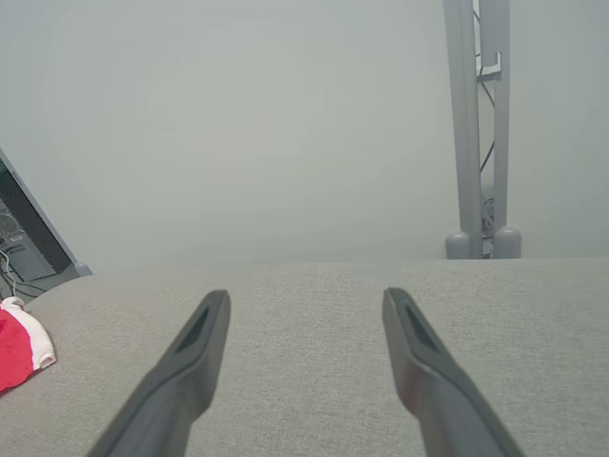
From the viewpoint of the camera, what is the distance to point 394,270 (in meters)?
0.399

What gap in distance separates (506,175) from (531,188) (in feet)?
0.141

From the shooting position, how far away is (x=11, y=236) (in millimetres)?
1395

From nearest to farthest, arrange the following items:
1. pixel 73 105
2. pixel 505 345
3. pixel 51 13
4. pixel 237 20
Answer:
pixel 505 345, pixel 237 20, pixel 51 13, pixel 73 105

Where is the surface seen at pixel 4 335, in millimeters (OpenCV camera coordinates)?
(-364, 128, 438)

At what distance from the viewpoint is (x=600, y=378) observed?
0.717 ft

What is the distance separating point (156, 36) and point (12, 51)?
1.091 ft

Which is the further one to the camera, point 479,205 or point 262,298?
point 479,205

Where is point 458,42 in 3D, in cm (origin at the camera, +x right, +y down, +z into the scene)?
(20.3, -24.3, 52.2)

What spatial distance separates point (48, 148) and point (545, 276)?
951 millimetres

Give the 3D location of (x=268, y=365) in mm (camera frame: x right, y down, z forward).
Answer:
(-29, 110, 297)

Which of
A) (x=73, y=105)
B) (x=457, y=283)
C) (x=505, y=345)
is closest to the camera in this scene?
(x=505, y=345)

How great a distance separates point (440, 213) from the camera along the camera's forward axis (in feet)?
2.102

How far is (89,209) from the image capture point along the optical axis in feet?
2.957

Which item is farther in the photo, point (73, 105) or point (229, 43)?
point (73, 105)

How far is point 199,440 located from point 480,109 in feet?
1.799

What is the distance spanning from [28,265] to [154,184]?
3.405 ft

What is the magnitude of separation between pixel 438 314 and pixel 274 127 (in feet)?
1.490

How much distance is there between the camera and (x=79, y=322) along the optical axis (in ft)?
1.494

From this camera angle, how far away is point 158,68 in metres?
0.665

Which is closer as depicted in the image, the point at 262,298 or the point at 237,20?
the point at 262,298

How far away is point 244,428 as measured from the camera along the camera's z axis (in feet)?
0.816

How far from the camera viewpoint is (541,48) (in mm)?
495
